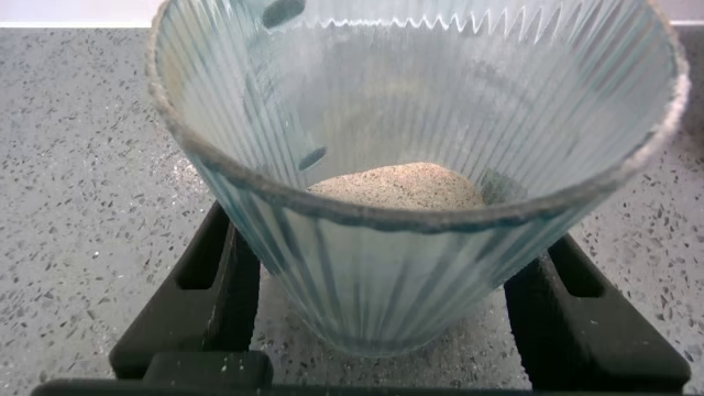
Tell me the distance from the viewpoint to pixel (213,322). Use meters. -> Looks like 0.070 m.
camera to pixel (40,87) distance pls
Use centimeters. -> The camera is 24.1 cm from pixel (40,87).
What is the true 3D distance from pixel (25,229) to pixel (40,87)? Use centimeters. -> About 12.1 cm apart.
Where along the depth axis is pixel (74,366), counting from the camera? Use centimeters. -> 13.9 cm.
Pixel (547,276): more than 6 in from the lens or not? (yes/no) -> no
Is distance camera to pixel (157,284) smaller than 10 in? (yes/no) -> yes
